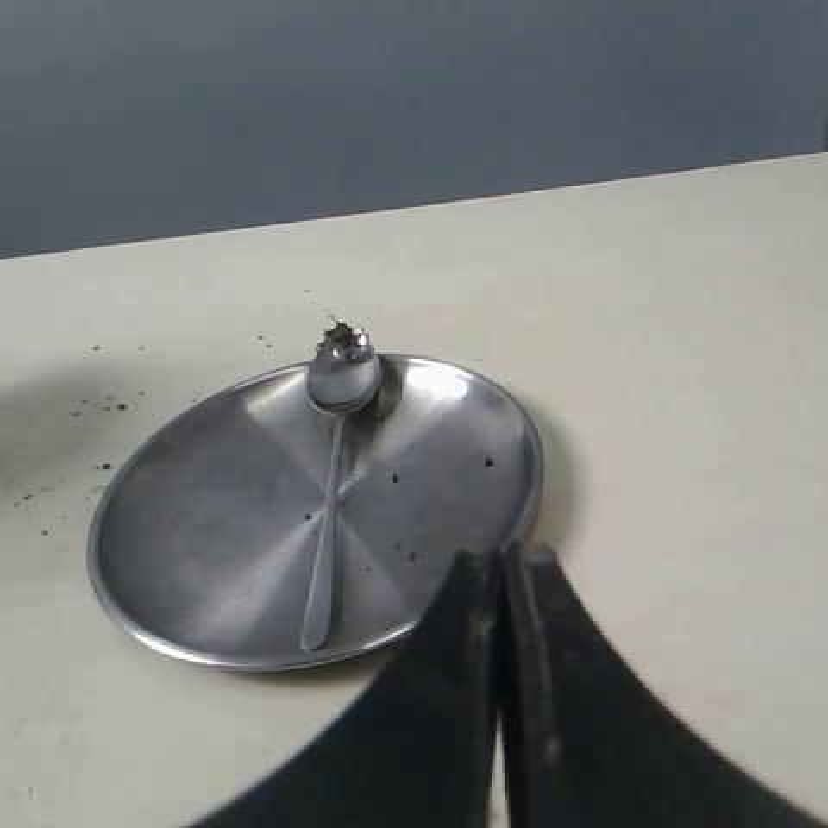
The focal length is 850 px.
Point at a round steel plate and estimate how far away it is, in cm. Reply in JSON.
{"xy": [206, 525], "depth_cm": 39.9}
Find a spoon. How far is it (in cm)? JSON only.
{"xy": [344, 371], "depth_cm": 44.4}
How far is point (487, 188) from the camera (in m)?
0.915
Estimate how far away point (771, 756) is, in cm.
29.0
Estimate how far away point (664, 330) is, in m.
0.510
